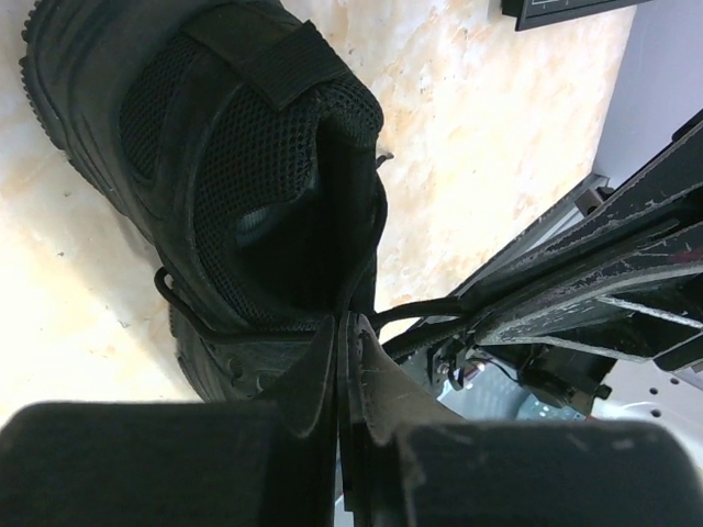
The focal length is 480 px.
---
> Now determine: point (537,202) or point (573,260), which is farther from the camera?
Point (537,202)
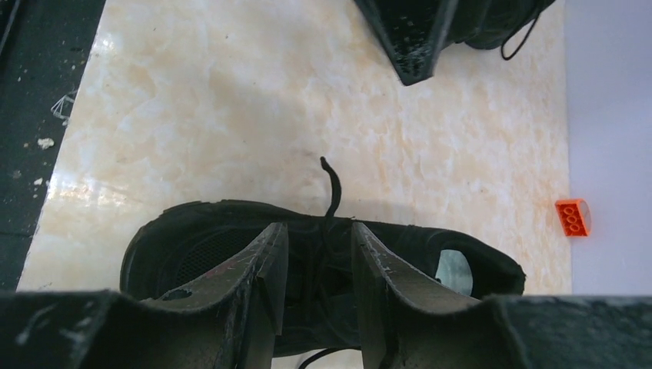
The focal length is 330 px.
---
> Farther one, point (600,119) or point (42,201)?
Point (600,119)
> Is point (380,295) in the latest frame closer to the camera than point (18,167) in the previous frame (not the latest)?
Yes
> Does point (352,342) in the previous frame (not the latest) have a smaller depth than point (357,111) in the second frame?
Yes
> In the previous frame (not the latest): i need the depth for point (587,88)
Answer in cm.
50.6cm
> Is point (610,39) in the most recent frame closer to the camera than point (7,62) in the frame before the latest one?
No
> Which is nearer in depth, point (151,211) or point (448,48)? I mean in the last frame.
Point (151,211)
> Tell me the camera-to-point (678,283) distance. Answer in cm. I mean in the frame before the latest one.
15.5cm
